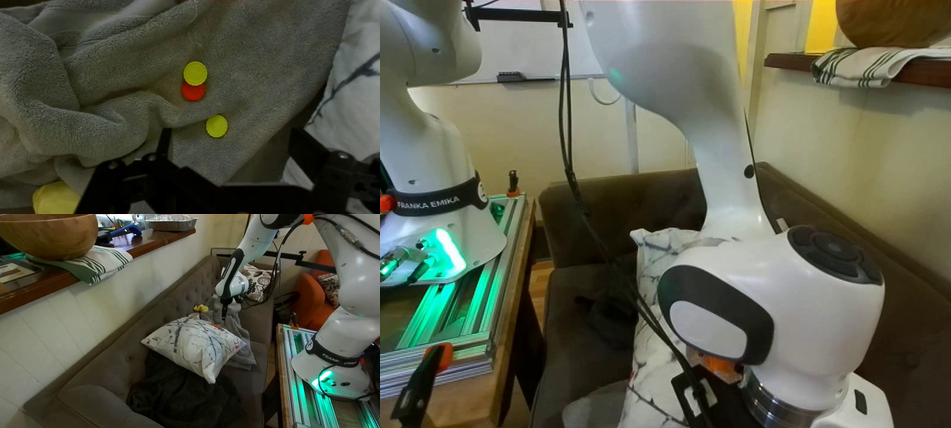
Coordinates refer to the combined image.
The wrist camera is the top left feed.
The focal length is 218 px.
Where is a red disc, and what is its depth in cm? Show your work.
Position in the image: (193, 92)
Endpoints: (181, 90), (204, 92)
Span in the image = √((204 − 181)² + (92 − 90)²) = 23 px
Physical span ≈ 3.2 cm
Distance = focal length × physical span / span in the image = 218 × 3.2 / 23 = 30.3 cm
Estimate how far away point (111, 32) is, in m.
0.254
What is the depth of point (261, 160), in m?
0.323
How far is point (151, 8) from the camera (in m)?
0.252
